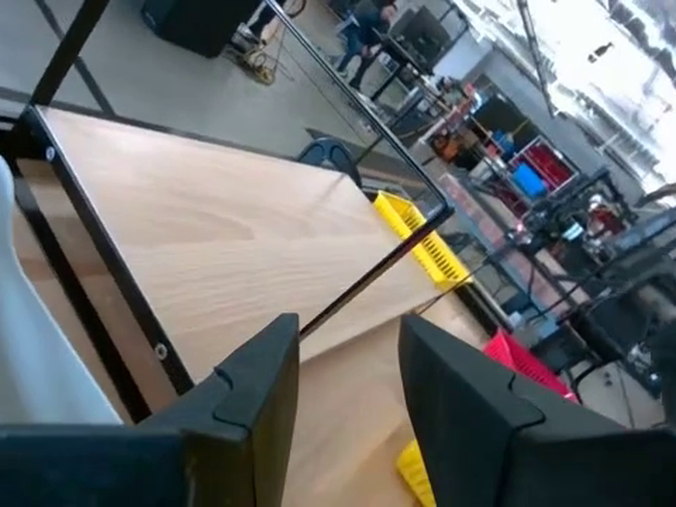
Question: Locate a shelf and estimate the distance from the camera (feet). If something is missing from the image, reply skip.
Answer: [214, 224], 1 foot

